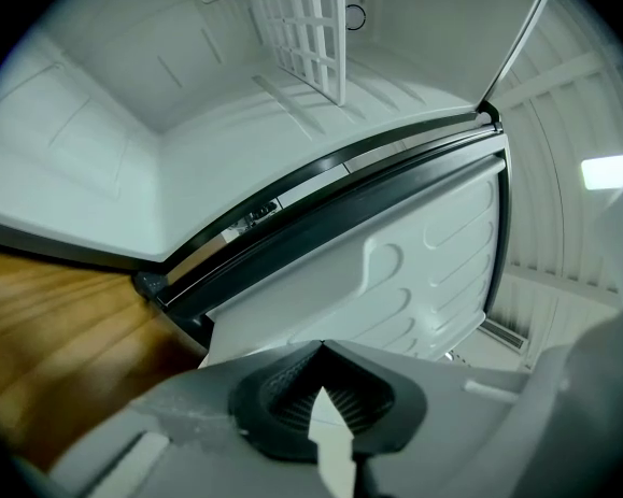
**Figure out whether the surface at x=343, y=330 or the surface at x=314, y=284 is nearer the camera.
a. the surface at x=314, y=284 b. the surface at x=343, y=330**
a. the surface at x=314, y=284

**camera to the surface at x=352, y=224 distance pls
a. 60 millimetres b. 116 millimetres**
b. 116 millimetres

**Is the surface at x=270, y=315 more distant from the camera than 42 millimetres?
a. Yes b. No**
a. Yes

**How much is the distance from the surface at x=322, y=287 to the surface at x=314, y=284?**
7 millimetres

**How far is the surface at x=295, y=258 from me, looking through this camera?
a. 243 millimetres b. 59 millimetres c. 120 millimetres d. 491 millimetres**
c. 120 millimetres

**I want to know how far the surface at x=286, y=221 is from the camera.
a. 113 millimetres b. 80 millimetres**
a. 113 millimetres

